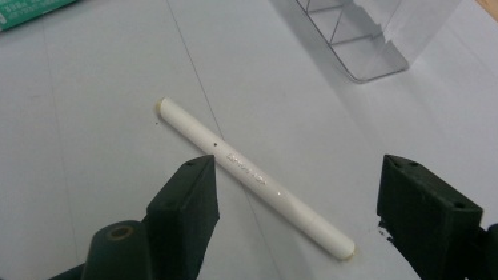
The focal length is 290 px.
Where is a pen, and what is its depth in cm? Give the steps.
Pixel: (257, 176)
Endpoints: (158, 105), (352, 256)
Span in the image = √((352 − 158)² + (256 − 105)²) = 246 px
Physical span ≈ 14.5 cm
Distance from the camera = focal length × physical span / span in the image = 290 × 14.5 / 246 = 17.1 cm
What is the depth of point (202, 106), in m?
0.196
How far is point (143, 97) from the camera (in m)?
0.192
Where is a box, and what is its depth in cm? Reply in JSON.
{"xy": [362, 33], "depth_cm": 19.6}
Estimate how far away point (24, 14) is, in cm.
20.0
